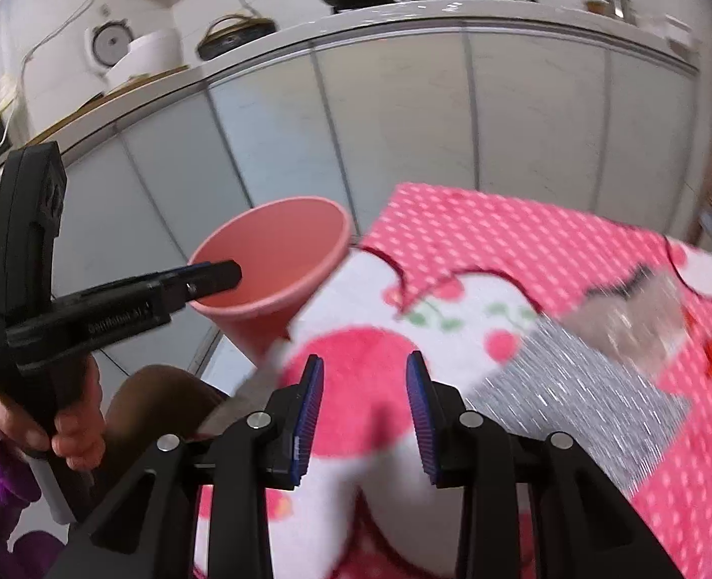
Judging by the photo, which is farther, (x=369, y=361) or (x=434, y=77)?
(x=434, y=77)

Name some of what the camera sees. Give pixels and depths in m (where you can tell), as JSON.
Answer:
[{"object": "rice cooker", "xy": [131, 56]}, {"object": "pink bin", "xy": [282, 272], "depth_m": 0.490}, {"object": "silver foil sheet", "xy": [579, 393], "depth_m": 0.134}, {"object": "pink dotted cloth", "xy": [513, 231], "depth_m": 0.284}, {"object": "clear crumpled wrapper", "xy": [634, 322]}]

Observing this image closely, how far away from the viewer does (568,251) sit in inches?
9.81

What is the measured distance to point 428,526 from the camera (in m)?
0.132

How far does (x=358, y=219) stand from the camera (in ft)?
3.297

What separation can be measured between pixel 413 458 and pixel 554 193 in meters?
0.890

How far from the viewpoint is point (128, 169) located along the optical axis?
0.555m

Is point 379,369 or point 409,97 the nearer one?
point 379,369

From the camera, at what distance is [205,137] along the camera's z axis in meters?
0.794

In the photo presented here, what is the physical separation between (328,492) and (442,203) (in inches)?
12.13

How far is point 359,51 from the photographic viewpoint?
0.610 m

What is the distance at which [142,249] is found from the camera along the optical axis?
2.072ft

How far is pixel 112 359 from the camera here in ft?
1.777

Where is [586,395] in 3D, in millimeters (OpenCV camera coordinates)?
(127, 60, 129)

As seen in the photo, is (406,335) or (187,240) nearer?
(406,335)

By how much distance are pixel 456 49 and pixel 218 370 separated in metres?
1.097

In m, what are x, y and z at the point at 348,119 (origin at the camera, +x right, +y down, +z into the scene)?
(-0.022, -0.467, 0.761)

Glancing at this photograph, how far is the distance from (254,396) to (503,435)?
0.187 metres
